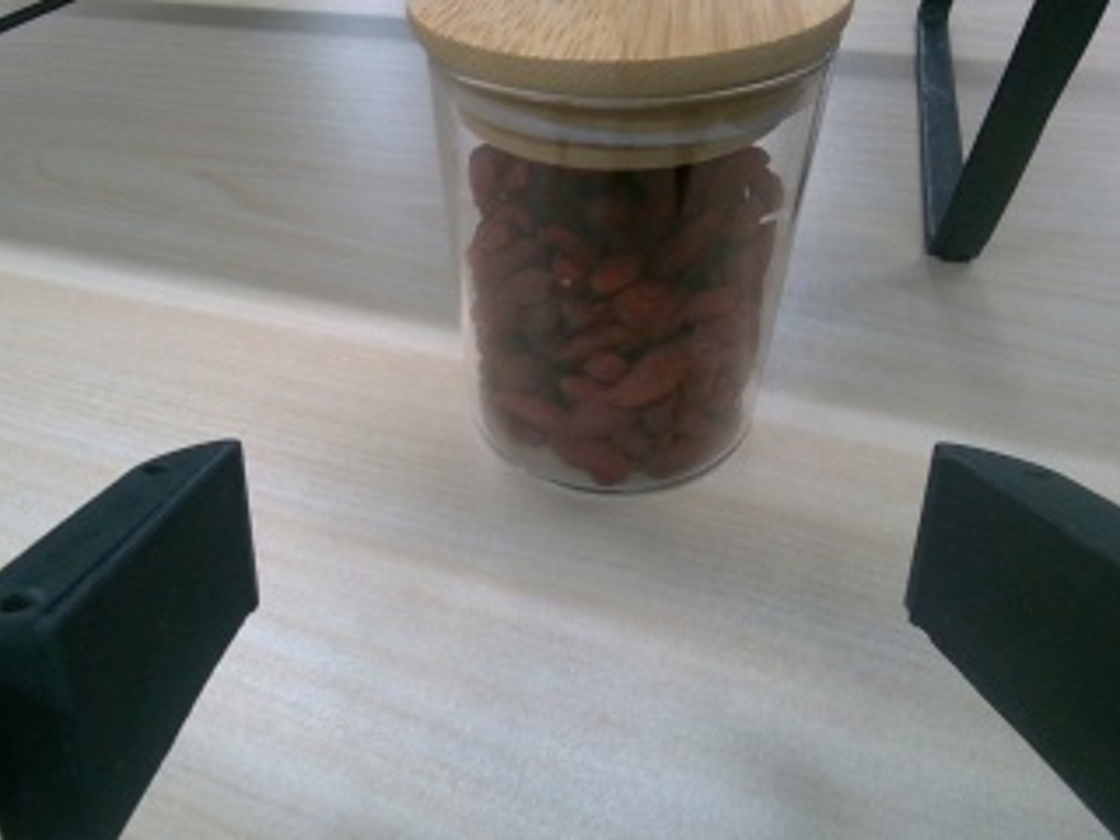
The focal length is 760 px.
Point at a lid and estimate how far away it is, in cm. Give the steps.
Pixel: (568, 47)
Edges: (428, 49), (831, 49)
Size in pixels = 831 - 428 = 403 px
Real size ≈ 7.4 cm
Depth = focal length * real size / size in pixels = 760 * 7.4 / 403 = 14.0 cm
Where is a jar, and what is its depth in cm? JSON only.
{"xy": [631, 110], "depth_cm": 13.5}
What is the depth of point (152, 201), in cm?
34.1
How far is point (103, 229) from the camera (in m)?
0.326
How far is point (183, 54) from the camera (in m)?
0.470
